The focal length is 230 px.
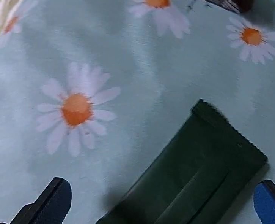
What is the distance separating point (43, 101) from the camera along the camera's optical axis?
0.491ft

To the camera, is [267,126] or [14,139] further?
[14,139]

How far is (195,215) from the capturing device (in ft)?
0.366

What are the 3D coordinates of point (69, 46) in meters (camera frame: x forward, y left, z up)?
(0.160, 0.050, 0.047)

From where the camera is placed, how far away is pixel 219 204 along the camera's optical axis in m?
0.111

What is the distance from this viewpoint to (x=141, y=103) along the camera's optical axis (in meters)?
0.138

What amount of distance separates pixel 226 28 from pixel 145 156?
3.95 inches

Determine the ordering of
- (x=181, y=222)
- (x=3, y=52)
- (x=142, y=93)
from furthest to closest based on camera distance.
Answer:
(x=3, y=52), (x=142, y=93), (x=181, y=222)

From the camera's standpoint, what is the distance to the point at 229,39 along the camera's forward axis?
141mm

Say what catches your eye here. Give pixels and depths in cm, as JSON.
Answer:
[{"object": "dark green snack packet", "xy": [182, 199], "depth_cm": 11.5}, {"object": "pale blue daisy-print cloth", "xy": [42, 43], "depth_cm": 16.7}]

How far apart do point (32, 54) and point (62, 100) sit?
0.053 m

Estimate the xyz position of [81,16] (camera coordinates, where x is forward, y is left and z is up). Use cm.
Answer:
(16.8, 4.5, 7.4)

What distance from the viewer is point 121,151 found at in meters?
0.132

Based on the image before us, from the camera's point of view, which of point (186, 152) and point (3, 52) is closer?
point (186, 152)

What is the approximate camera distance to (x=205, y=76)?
136mm

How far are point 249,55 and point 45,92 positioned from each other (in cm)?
13.8

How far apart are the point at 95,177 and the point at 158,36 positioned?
9.8 centimetres

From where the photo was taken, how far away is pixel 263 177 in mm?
114
